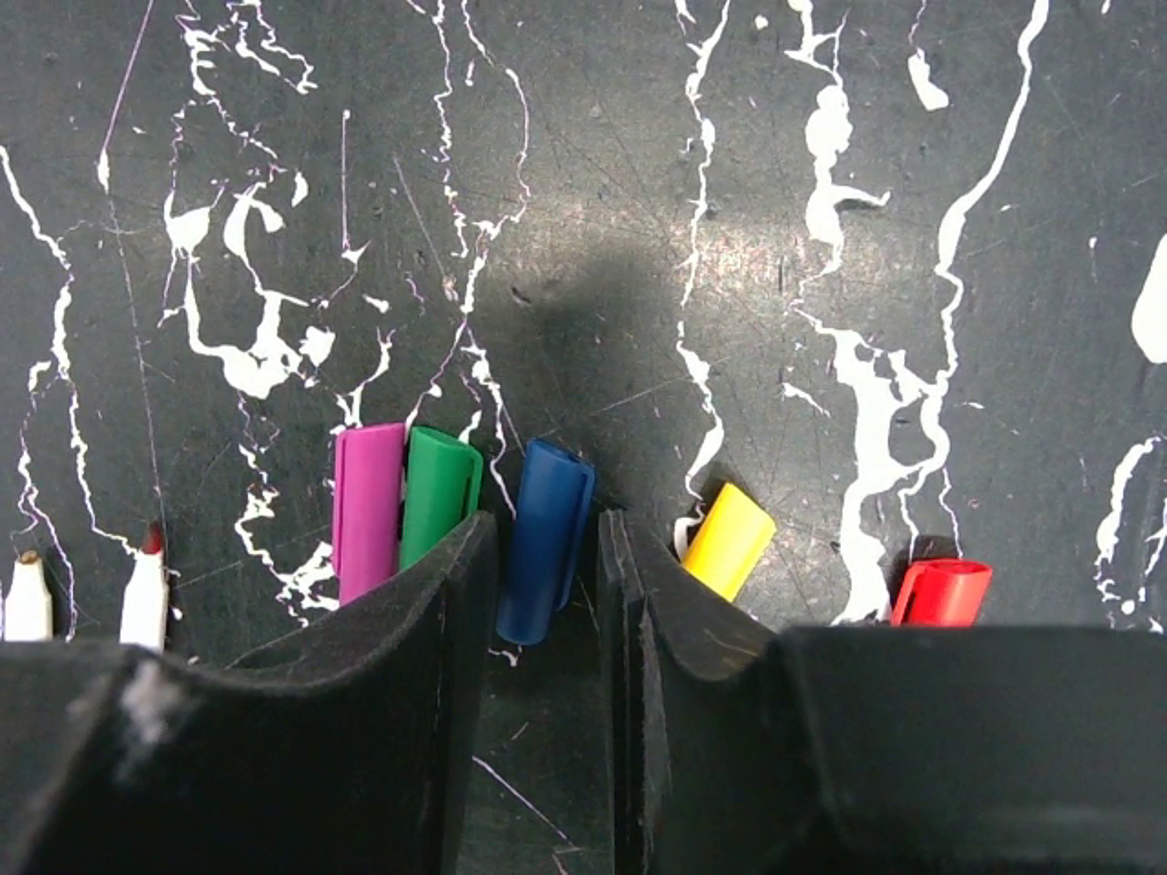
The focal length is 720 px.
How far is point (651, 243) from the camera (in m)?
0.141
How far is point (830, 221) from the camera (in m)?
0.140
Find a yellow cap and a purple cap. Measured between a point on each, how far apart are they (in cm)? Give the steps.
Yellow cap: at (726, 547), depth ≈ 14.2 cm
Purple cap: at (367, 505), depth ≈ 14.3 cm
Difference in the image plane ≈ 7.2 cm
Depth difference = 14.3 − 14.2 = 0.1 cm
Total distance = √(difference in the image plane² + depth difference²) = √(7.2² + 0.1²) = 7.2 cm
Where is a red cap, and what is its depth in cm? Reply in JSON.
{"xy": [941, 593], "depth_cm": 14.4}
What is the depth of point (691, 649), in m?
0.076
